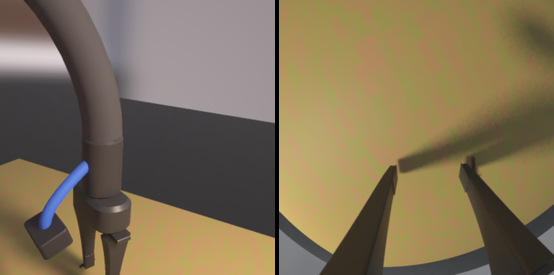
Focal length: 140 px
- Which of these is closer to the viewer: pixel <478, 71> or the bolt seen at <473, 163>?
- Pixel <478, 71>
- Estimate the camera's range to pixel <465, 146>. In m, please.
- ~0.118 m
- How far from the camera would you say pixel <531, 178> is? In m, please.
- ~0.141 m
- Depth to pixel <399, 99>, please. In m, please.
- ~0.102 m
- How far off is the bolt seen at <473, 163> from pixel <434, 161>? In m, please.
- ~0.037 m
